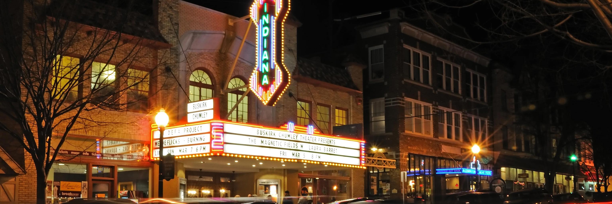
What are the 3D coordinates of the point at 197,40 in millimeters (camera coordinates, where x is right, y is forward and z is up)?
(-4438, 25562, 2489)

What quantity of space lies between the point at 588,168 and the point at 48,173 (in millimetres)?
47616

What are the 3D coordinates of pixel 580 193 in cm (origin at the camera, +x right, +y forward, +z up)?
(2309, 5272, -766)

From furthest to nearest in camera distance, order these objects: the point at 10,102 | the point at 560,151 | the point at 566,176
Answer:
the point at 566,176 → the point at 560,151 → the point at 10,102

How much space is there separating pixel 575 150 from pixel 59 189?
4748 centimetres

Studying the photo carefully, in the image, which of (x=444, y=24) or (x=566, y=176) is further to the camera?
(x=566, y=176)

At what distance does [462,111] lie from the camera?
40.8 metres

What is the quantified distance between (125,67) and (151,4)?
11.4 ft

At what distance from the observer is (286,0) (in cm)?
2414

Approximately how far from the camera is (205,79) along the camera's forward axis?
2625 centimetres

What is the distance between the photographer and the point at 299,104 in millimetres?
29594

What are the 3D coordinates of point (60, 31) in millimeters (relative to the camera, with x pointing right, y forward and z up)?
(-6583, 16828, 1895)

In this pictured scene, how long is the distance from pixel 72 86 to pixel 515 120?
36484mm

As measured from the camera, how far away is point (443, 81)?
130 ft

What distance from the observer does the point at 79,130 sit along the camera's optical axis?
21234 millimetres

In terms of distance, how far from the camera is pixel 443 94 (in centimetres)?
3928

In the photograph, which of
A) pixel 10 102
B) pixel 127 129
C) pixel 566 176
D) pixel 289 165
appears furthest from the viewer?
pixel 566 176

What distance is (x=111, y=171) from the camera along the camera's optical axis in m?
22.8

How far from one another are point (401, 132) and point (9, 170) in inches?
848

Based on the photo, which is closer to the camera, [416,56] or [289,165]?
[289,165]

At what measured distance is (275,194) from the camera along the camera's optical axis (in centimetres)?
2858

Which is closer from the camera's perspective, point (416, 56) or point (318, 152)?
point (318, 152)

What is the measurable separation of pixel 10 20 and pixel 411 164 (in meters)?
24.5
